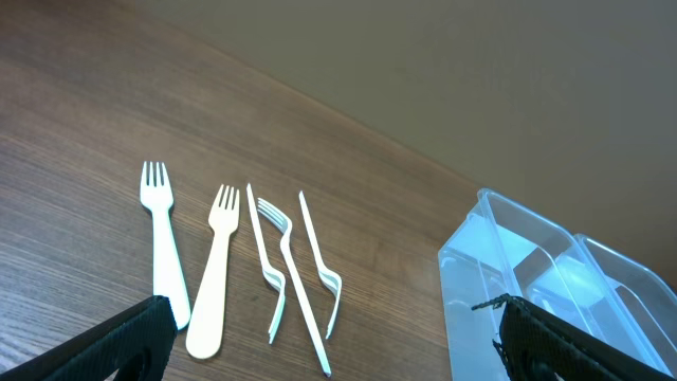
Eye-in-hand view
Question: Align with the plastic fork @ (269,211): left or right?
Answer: left

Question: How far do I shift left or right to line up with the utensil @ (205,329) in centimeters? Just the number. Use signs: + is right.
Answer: -9.1

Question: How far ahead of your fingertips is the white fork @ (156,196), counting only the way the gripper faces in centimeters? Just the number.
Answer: 19.2

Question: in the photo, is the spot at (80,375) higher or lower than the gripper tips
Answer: lower

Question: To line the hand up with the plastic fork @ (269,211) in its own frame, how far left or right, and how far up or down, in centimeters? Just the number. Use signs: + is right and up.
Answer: [-7.1, -9.8]

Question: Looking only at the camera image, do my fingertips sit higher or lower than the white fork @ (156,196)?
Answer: lower

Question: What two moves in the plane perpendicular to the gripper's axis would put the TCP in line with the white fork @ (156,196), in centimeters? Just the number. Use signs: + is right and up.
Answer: [-15.8, -6.2]

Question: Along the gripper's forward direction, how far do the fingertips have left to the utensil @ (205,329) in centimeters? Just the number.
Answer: 9.7

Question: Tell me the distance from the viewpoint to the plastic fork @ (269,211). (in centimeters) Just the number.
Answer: 34.6

